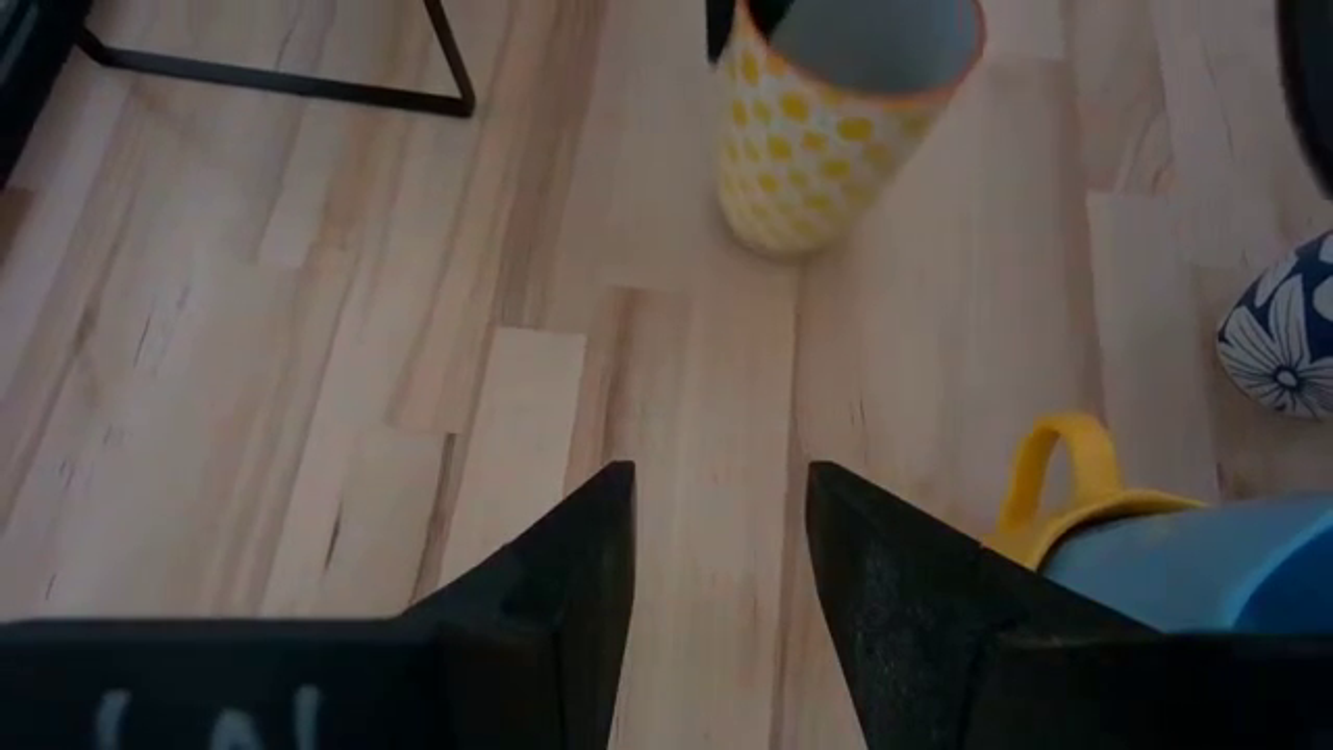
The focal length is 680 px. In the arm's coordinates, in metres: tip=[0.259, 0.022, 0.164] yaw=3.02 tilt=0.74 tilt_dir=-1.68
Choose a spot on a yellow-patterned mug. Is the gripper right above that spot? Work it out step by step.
Yellow-patterned mug: pixel (825, 128)
Spot straight below the gripper: (703, 594)
Offset right in the image: about 0.040 m
Offset up in the image: about 0.139 m
Image right, in the arm's axes = (cos(yaw), sin(yaw)) = (cos(3.02), sin(3.02)) = (-0.993, 0.121)
Image up, in the arm's axes = (-sin(yaw), cos(yaw)) = (-0.121, -0.993)
Move = offset right * image right + offset up * image up = 0.040 * (-0.993, 0.121) + 0.139 * (-0.121, -0.993) = (-0.057, -0.133) m
Target = tip + move = (0.259, 0.022) + (-0.057, -0.133) = (0.202, -0.111) m
Length of the move = sqrt((-0.057)^2 + (-0.133)^2) = 0.145 m
Lined up (within 0.02 m)? 0.145 >= 0.02, so no
